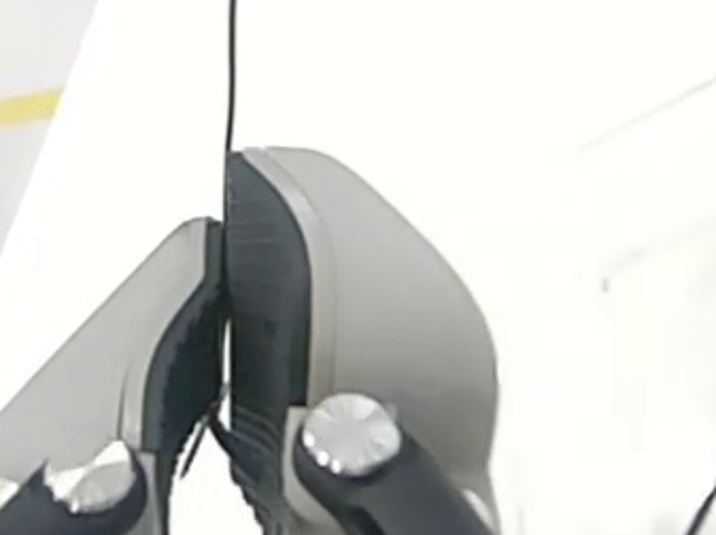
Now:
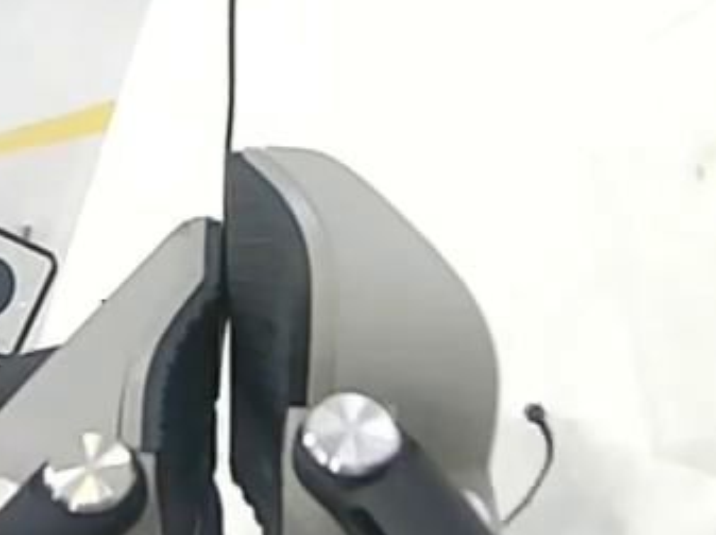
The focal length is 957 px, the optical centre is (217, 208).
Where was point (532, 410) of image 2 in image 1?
hidden
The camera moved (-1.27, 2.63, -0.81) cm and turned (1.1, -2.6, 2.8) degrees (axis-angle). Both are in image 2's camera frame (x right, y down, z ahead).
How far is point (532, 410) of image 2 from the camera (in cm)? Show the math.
Same point in image 1: hidden, so can't triangulate
Depth by eye ≈ 24.6 cm
